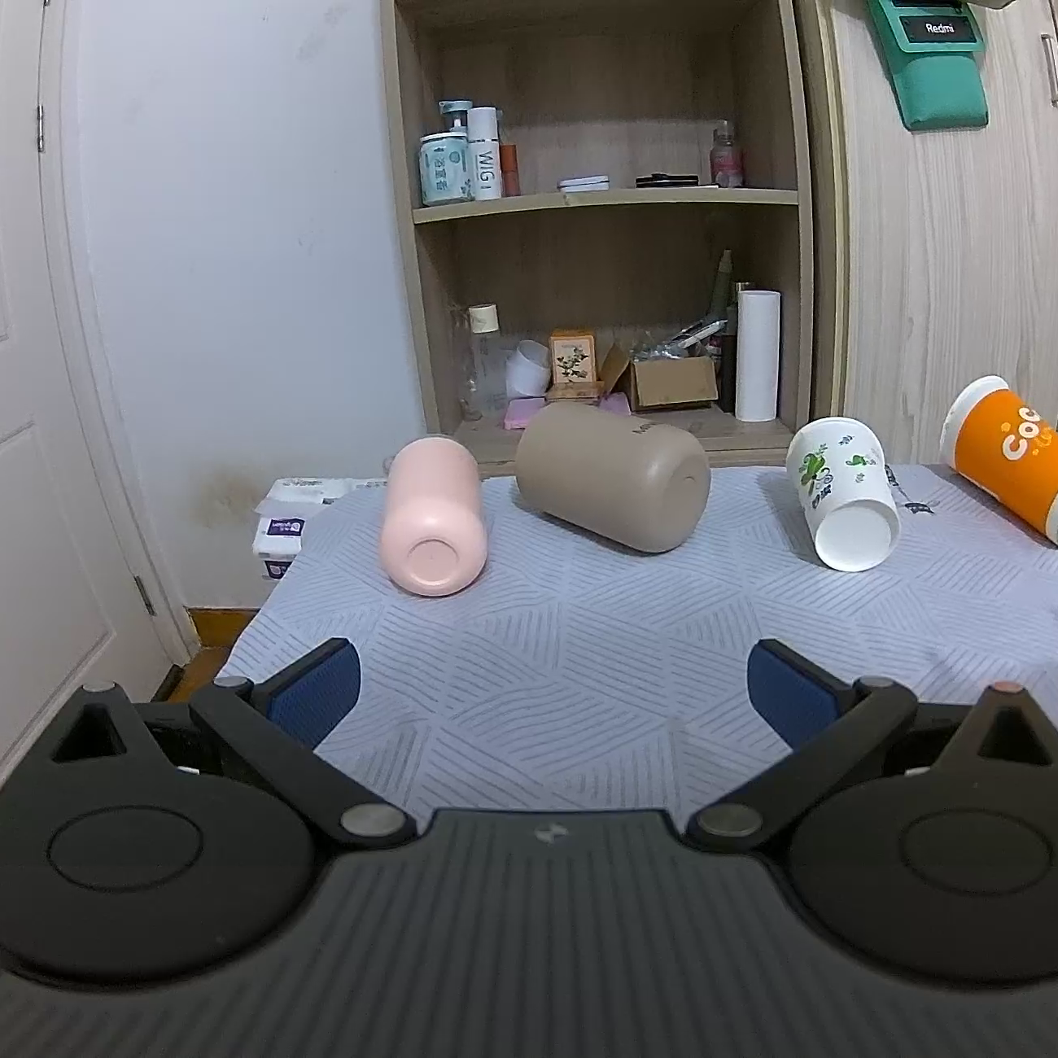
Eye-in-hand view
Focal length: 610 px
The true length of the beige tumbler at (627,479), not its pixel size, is 12.1cm.
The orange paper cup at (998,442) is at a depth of 35.5cm.
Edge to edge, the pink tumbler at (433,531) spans 5.3cm.
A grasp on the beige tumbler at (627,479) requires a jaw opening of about 7.1cm.
